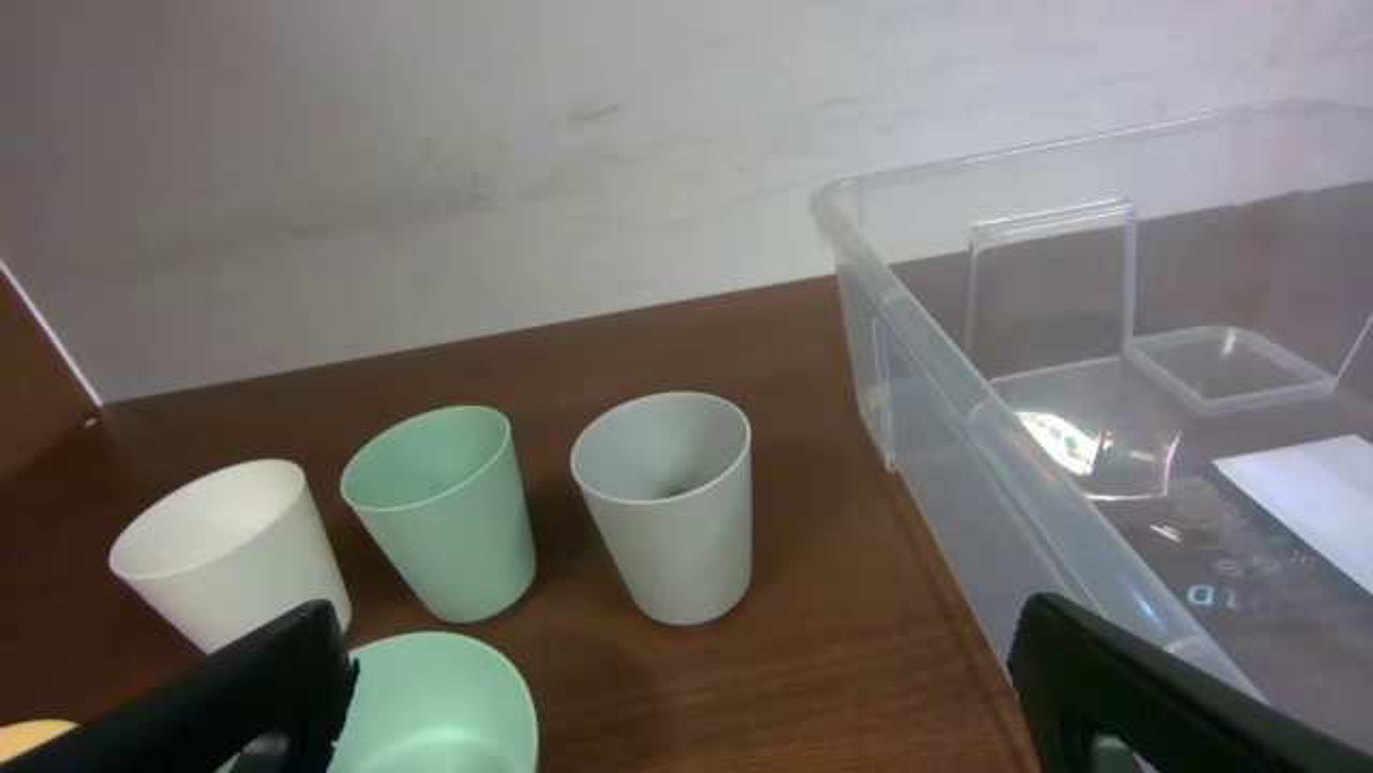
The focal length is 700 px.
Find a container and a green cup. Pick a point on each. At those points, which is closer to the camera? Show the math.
Container: at (1108, 282), depth ≈ 40.7 cm
Green cup: at (475, 548), depth ≈ 30.8 cm
Comparison: 30.8 < 40.7
Answer: green cup
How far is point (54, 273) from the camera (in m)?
0.592
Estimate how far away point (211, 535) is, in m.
0.333
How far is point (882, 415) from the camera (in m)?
0.360
